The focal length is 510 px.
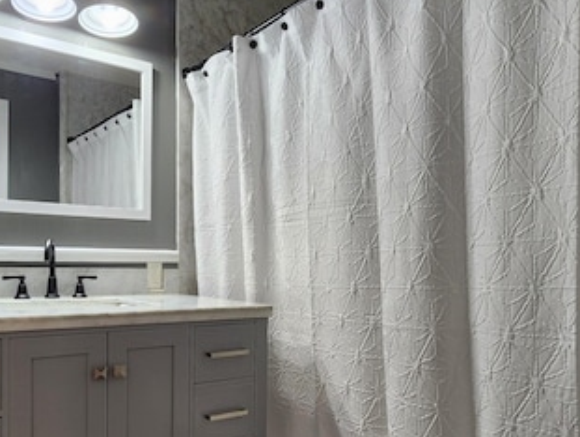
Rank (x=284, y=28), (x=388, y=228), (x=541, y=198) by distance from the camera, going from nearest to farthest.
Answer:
(x=541, y=198) < (x=388, y=228) < (x=284, y=28)

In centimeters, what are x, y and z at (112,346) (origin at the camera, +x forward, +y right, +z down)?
(123, -46, 33)

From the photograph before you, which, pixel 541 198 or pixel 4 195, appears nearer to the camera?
pixel 541 198

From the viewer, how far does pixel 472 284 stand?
131 centimetres

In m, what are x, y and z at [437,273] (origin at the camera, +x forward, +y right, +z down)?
(1.36, 0.34, 0.15)

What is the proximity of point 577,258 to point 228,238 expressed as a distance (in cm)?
114

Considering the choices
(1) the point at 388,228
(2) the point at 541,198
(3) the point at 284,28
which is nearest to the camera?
(2) the point at 541,198

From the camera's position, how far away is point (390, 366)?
1.42 metres

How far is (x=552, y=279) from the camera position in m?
1.19

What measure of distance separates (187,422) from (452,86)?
111 cm

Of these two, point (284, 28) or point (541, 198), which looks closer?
point (541, 198)

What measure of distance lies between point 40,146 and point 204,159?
667 millimetres

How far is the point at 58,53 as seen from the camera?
1859mm

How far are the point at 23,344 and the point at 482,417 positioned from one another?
1092 millimetres

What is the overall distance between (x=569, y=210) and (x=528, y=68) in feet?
1.03

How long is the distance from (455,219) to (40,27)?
157cm

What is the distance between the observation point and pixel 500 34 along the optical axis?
51.4 inches

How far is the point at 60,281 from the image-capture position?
5.73 ft

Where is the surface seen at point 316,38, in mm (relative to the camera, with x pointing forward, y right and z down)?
(1737, 56, -552)

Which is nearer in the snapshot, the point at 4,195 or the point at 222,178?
the point at 4,195

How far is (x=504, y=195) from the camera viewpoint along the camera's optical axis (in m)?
1.27

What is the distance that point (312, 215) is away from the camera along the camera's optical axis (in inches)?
66.1

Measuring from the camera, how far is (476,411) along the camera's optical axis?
4.25 feet
